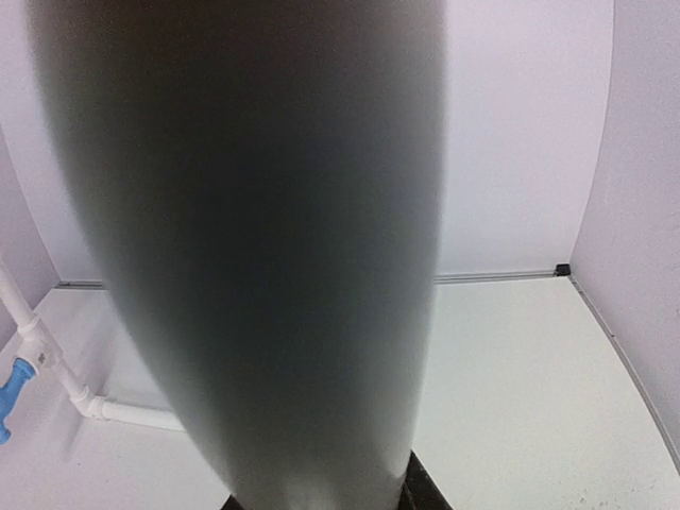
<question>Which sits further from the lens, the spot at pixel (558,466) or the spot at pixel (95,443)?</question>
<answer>the spot at pixel (95,443)</answer>
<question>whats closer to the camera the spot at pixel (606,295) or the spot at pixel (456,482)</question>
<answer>the spot at pixel (456,482)</answer>
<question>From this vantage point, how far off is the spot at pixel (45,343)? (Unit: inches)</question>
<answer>13.4 inches</answer>
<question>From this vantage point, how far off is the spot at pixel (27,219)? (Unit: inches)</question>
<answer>24.8 inches</answer>
